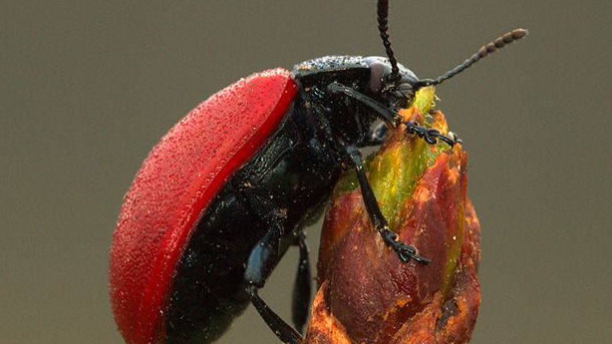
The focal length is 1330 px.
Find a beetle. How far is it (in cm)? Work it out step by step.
Pixel: (253, 196)
Opposite edges: (122, 334), (517, 30)
Span in pixels = √((517 - 122)² + (334 - 30)²) = 498 px
Actual span ≈ 1.4 cm
Distance from the camera = focal length · actual span / span in pixels = 1330 · 1.4 / 498 = 3.7 cm
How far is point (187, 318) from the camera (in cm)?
3.7
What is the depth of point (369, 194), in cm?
2.8
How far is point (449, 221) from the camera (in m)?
0.027
